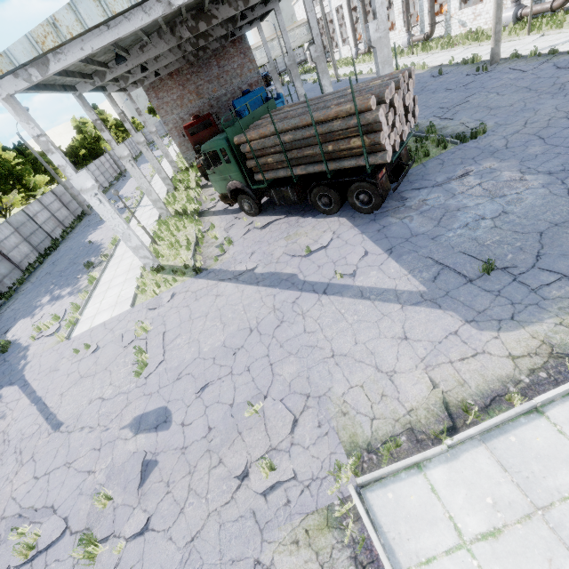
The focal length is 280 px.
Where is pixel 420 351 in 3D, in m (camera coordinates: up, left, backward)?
(-1.36, -2.74, -5.75)

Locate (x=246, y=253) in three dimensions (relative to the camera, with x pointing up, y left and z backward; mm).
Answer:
(1242, 1529, -11516)

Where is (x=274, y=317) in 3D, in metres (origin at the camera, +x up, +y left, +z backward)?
(-0.95, 0.29, -8.11)

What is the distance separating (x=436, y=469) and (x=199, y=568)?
4030 millimetres

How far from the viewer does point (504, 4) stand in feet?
75.6

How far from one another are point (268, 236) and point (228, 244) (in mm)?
1970

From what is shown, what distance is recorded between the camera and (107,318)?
39.3 ft

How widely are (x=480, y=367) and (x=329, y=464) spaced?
318 cm

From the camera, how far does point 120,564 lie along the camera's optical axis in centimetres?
498

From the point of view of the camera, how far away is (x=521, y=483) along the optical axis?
3.85m

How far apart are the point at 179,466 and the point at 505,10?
1396 inches

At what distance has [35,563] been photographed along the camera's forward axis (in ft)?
18.3

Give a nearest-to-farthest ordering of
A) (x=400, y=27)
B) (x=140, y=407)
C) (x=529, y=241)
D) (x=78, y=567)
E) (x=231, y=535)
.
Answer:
1. (x=231, y=535)
2. (x=78, y=567)
3. (x=529, y=241)
4. (x=140, y=407)
5. (x=400, y=27)

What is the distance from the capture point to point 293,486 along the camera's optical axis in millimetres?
4844

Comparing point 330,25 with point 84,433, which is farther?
point 330,25

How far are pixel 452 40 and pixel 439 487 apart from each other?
34.5m

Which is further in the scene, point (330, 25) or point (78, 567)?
point (330, 25)

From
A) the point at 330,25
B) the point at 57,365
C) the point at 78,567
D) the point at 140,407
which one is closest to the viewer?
the point at 78,567

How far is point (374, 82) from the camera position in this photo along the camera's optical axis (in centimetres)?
890

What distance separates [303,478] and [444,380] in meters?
3.06

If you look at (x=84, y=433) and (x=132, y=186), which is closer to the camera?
(x=84, y=433)

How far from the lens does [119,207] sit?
2875 centimetres

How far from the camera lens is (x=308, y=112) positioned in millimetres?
9203
